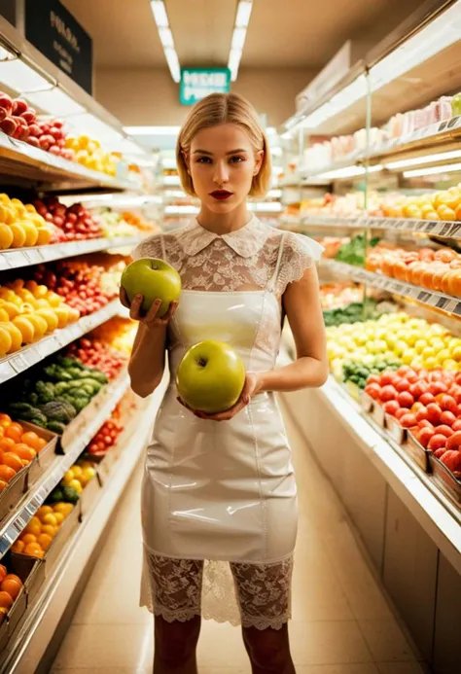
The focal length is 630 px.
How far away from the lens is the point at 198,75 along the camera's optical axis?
8969mm

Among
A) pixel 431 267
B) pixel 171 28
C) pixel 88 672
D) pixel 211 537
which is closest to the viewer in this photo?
pixel 211 537

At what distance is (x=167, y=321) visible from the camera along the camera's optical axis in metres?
1.69

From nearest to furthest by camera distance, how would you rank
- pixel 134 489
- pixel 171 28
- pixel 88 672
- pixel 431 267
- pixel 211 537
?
1. pixel 211 537
2. pixel 88 672
3. pixel 431 267
4. pixel 134 489
5. pixel 171 28

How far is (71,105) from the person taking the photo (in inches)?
149

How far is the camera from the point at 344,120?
556 centimetres

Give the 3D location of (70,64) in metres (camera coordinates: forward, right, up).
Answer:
(4.97, -1.27, 2.16)

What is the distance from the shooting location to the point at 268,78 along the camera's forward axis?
31.2ft

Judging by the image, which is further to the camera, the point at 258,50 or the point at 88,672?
the point at 258,50

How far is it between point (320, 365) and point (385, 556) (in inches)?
64.8

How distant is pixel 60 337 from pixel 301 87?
25.7 feet

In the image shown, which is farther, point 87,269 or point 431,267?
point 87,269

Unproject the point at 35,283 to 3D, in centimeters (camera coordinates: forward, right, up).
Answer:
(336, -104, 29)

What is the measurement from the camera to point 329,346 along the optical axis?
15.4 ft

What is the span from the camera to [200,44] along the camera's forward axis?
8.22m

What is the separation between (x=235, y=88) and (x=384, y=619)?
27.9ft

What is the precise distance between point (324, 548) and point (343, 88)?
3.14 meters

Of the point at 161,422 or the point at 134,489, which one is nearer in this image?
the point at 161,422

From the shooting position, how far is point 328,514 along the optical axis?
3.80 meters

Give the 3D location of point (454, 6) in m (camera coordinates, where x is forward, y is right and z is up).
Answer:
(2.63, 0.94, 1.39)

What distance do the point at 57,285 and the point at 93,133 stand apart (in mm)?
1812

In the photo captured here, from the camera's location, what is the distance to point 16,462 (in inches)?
90.3

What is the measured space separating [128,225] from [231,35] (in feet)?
11.5
